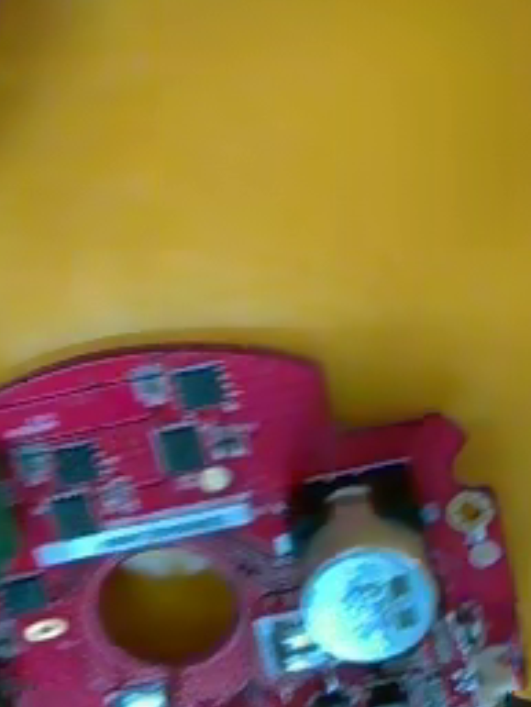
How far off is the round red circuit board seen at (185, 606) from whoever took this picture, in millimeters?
159

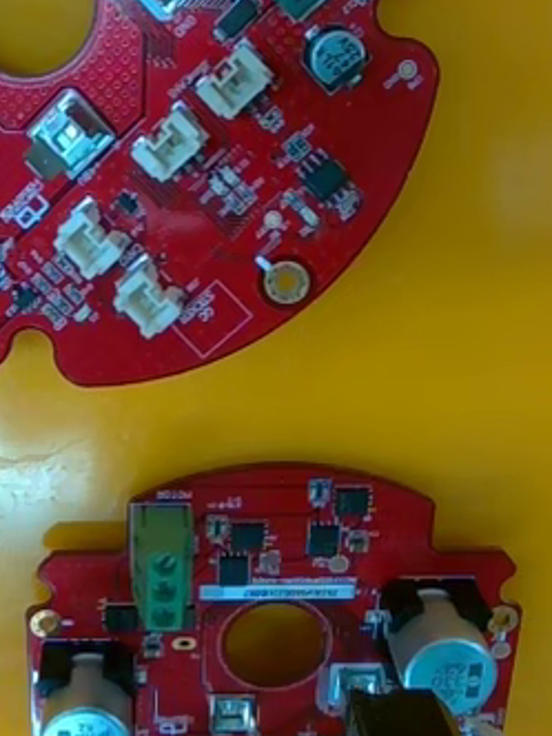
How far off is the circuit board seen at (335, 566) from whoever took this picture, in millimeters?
163

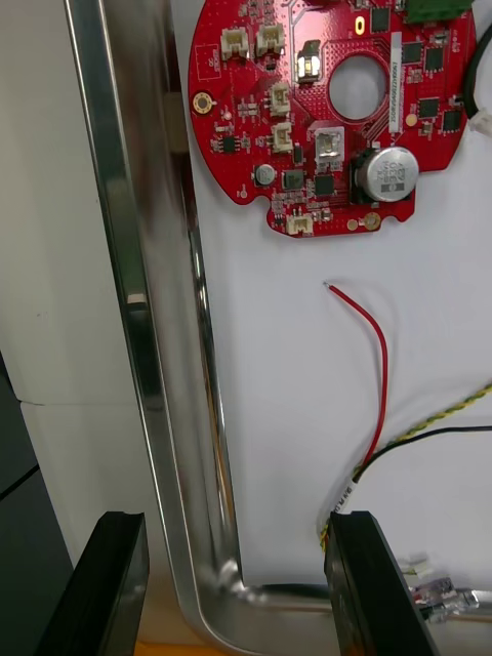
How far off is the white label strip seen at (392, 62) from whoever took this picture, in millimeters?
124

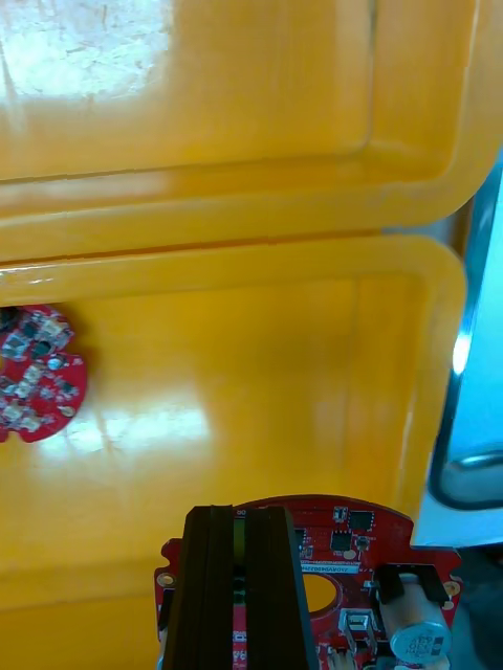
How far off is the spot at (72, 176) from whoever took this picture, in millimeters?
185

